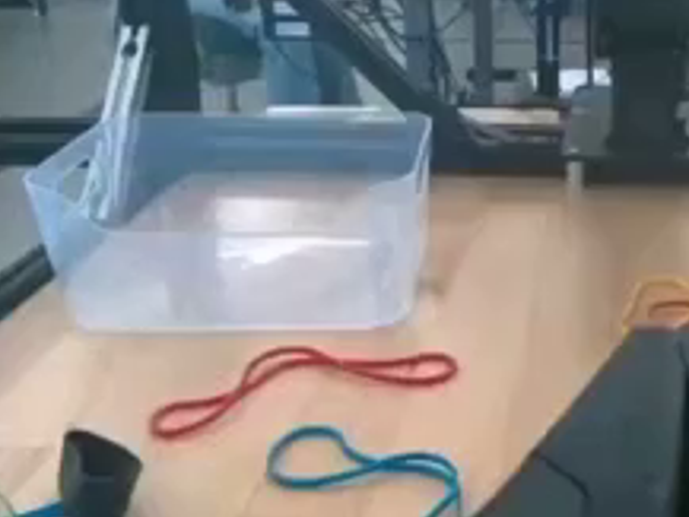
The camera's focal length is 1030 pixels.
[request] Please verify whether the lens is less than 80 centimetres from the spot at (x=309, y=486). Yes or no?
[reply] yes
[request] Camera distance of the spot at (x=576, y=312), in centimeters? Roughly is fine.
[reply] 54 centimetres
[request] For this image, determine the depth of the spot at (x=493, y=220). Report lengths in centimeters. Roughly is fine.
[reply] 68 centimetres
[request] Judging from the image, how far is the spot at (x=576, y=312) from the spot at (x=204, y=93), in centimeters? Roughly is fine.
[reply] 41 centimetres
